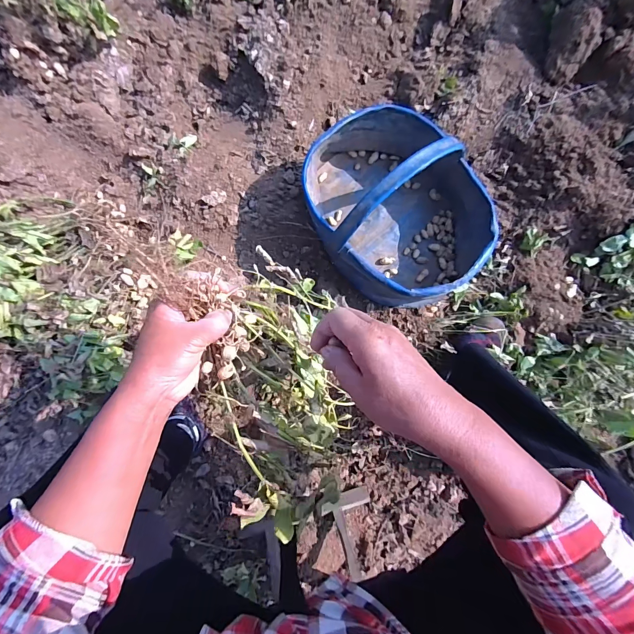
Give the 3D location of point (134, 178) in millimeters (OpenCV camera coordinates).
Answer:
(-409, -308, 731)

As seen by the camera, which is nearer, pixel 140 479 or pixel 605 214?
pixel 140 479

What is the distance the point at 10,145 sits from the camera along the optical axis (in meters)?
0.678

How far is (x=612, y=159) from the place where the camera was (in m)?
0.776

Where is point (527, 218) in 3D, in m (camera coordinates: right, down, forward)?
(0.454, -0.212, 0.744)

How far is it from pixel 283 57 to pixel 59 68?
0.467m

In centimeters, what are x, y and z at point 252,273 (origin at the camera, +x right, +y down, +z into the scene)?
(-14.8, -9.7, 74.4)

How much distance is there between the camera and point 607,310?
75.8 centimetres

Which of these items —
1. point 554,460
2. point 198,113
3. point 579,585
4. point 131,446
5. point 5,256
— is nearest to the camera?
point 579,585

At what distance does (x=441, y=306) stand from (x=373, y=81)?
542 mm

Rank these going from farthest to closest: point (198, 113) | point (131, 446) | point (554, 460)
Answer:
1. point (198, 113)
2. point (554, 460)
3. point (131, 446)

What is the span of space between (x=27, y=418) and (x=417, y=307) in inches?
32.43

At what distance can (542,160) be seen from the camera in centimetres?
76.7

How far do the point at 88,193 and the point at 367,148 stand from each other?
23.80 inches

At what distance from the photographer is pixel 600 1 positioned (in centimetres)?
76.0

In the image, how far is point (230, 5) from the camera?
74.6 cm

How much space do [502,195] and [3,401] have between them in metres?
1.159

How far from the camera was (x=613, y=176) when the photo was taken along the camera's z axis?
0.751 metres

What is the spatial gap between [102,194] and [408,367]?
2.534 feet

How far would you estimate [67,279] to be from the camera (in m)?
0.626

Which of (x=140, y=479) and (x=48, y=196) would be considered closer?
(x=140, y=479)

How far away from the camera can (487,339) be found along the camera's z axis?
2.246 feet

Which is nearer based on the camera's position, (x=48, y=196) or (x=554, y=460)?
(x=554, y=460)
